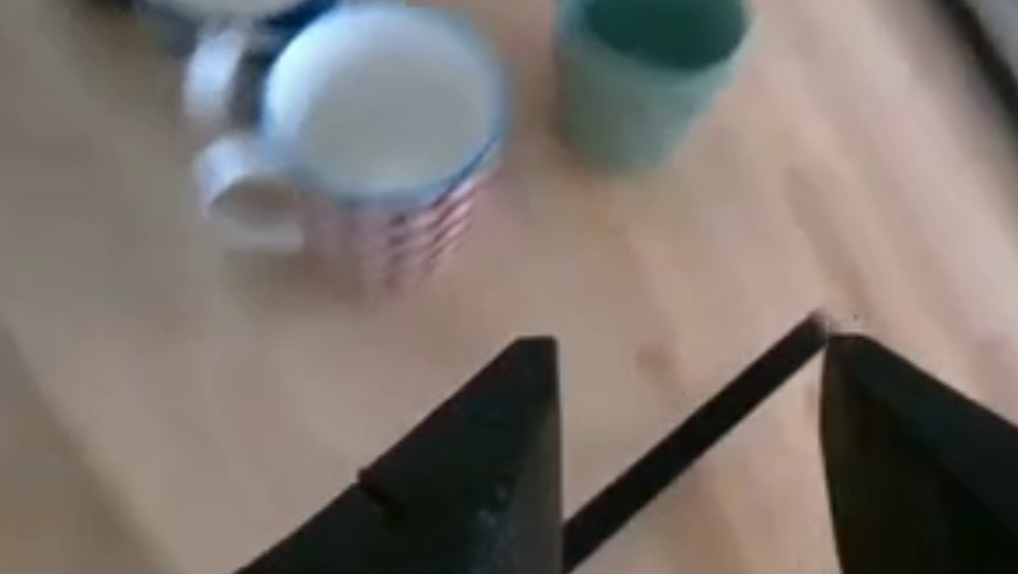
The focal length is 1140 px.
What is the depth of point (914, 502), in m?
0.08
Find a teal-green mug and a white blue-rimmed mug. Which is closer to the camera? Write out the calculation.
Teal-green mug: pixel (655, 19), depth ≈ 58.0 cm
White blue-rimmed mug: pixel (344, 183), depth ≈ 38.7 cm
Compare the depths: 38.7 < 58.0
Answer: white blue-rimmed mug
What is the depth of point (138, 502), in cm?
42.6
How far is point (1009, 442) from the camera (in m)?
0.08
